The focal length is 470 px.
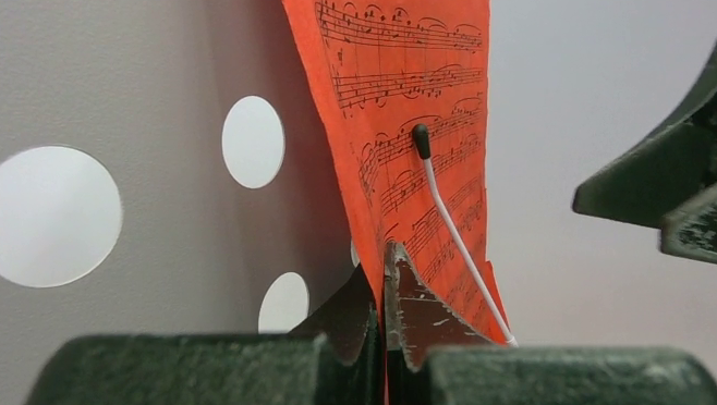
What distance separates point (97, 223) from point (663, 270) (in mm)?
688

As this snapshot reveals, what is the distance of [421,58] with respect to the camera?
0.172 meters

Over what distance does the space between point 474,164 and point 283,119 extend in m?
0.146

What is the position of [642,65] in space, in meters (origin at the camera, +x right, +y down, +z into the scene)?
(0.337, -0.162, 0.532)

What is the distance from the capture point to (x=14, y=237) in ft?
0.210

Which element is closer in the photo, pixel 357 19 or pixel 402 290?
pixel 402 290

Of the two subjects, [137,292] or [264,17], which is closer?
[137,292]

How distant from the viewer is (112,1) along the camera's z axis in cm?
7.2

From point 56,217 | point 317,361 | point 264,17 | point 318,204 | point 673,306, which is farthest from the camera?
point 673,306

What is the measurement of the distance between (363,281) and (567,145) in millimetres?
581

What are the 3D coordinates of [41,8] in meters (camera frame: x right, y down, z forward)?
(-0.042, -0.026, 0.064)

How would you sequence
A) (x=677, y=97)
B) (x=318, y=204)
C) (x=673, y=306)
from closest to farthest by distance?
1. (x=318, y=204)
2. (x=677, y=97)
3. (x=673, y=306)

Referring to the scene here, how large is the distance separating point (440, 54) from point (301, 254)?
0.365ft

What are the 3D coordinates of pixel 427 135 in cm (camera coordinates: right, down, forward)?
(2.6, -2.5, 17.6)

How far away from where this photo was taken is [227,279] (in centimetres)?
9.8

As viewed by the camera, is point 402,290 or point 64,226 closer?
point 64,226

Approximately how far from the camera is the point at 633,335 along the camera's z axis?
2.131 feet

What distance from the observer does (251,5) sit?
97 mm

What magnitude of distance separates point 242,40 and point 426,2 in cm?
10.2

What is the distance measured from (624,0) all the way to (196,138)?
1.949ft

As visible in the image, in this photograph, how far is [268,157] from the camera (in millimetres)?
106

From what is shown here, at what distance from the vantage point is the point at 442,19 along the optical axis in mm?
187

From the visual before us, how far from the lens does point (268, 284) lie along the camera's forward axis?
0.109m
